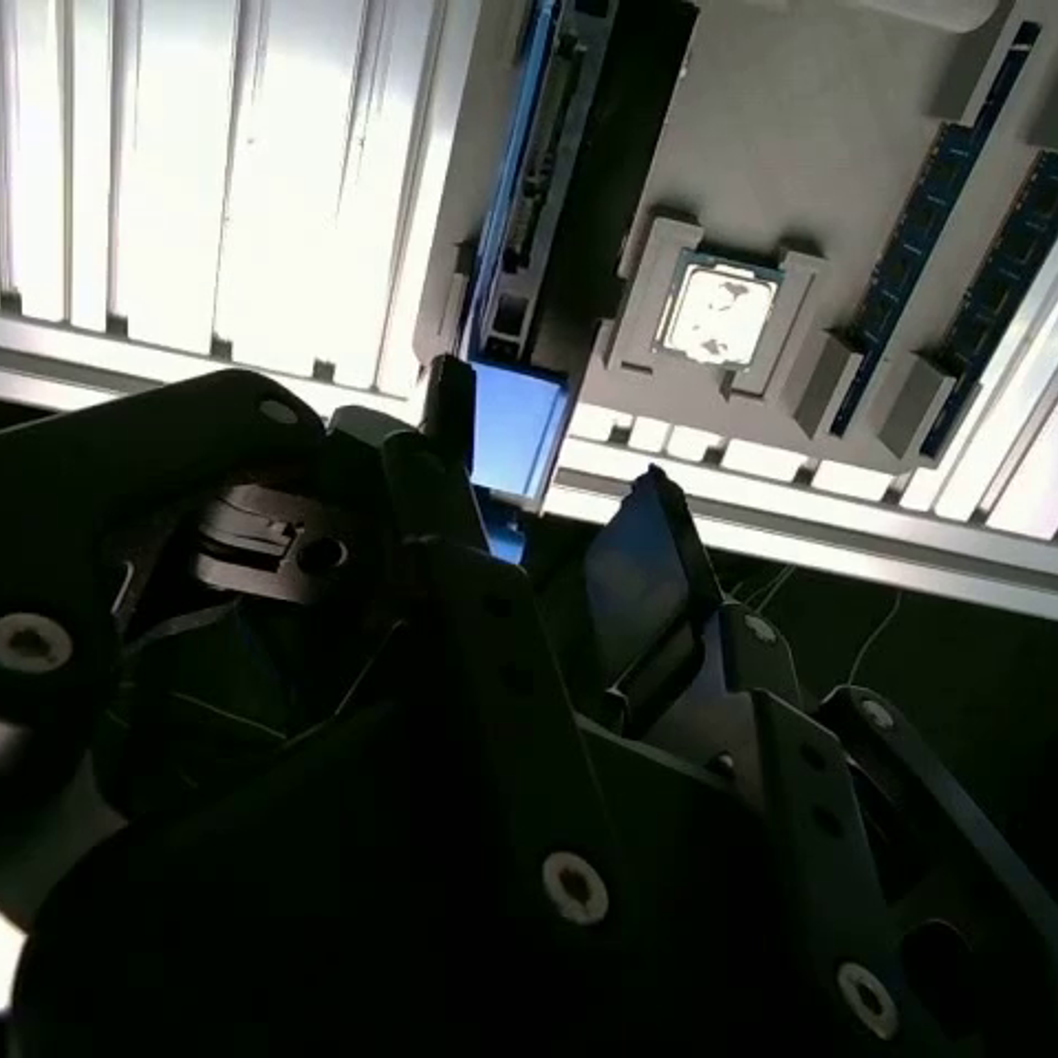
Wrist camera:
grip width for the square silver processor chip @ 717,307 = 3.5 centimeters
the square silver processor chip @ 717,307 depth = 30.4 centimeters
